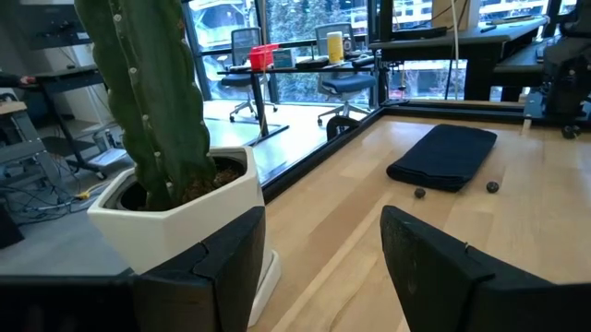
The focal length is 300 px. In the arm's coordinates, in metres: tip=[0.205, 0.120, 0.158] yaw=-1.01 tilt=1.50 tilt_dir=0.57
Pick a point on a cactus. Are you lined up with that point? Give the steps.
Cactus: at (134, 28)
Spot straight below the gripper: below the picture
Error right in the picture ≈ -0.110 m
Error up in the picture ≈ 0.121 m
Picture right, in the arm's axes = (cos(yaw), sin(yaw)) = (cos(-1.01), sin(-1.01)) = (0.532, -0.847)
Picture up, in the arm's axes = (-sin(yaw), cos(yaw)) = (0.847, 0.532)
Move = error right * picture right + error up * picture up = -0.110 * (0.532, -0.847) + 0.121 * (0.847, 0.532) = (0.044, 0.158) m
Target = tip + move = (0.205, 0.120) + (0.044, 0.158) = (0.249, 0.278) m
Length of the move = sqrt(0.044^2 + 0.158^2) = 0.164 m
Lined up (within 0.02 m)? 0.164 >= 0.02, so no
